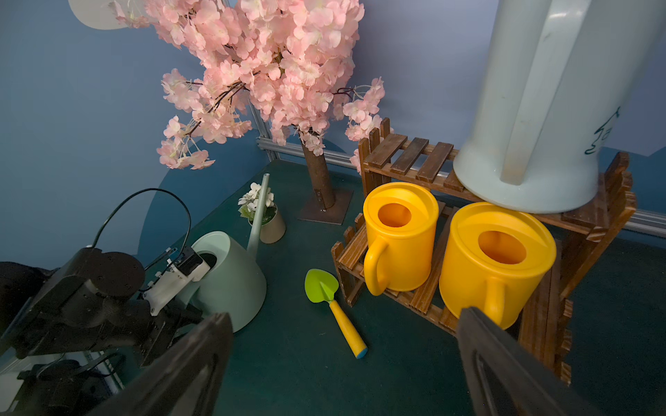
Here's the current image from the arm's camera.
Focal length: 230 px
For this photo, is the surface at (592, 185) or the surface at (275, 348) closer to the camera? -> surface at (592, 185)
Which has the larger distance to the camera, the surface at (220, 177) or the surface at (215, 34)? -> surface at (220, 177)
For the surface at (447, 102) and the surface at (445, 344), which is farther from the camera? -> surface at (447, 102)
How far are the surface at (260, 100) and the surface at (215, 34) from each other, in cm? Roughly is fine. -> 12
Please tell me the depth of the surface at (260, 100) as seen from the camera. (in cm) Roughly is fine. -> 48
